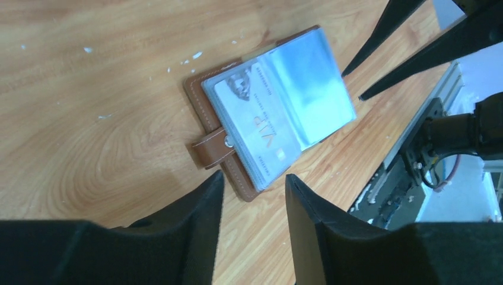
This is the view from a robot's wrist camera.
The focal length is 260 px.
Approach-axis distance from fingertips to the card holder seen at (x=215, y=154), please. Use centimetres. 2.8 centimetres along the approach axis.
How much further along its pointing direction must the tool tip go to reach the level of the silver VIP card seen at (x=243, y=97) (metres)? About 0.073 metres.
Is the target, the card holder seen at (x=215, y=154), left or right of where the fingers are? I'm going with left.
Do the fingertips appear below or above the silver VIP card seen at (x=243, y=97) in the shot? The fingertips appear below the silver VIP card seen at (x=243, y=97) in the shot.
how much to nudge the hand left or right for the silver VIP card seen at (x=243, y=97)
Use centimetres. 1.0 centimetres left.
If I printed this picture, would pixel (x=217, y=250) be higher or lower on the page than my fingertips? In the picture, pixel (x=217, y=250) appears lower than the fingertips.
